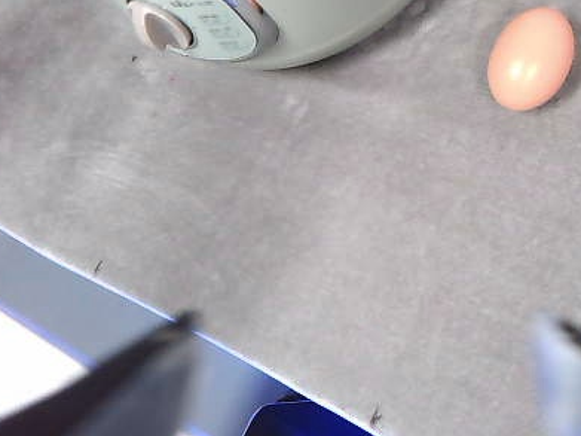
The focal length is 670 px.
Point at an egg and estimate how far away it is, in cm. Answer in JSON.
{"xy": [534, 49], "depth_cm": 35.9}
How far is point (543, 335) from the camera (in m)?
0.344
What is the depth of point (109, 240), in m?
0.455
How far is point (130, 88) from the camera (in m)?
0.494
